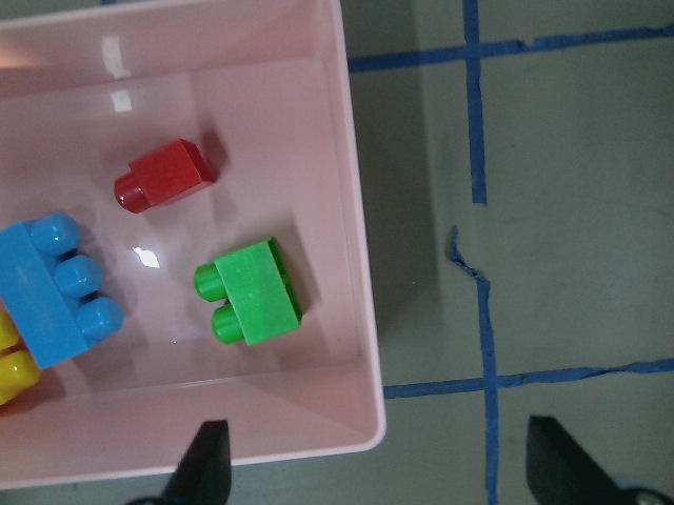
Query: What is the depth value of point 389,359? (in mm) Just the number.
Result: 364
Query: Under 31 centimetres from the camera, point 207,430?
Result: Yes.
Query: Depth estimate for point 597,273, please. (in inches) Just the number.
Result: 14
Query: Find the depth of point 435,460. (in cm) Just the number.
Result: 38
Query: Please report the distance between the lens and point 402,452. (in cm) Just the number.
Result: 38
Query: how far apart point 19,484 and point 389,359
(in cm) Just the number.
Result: 24
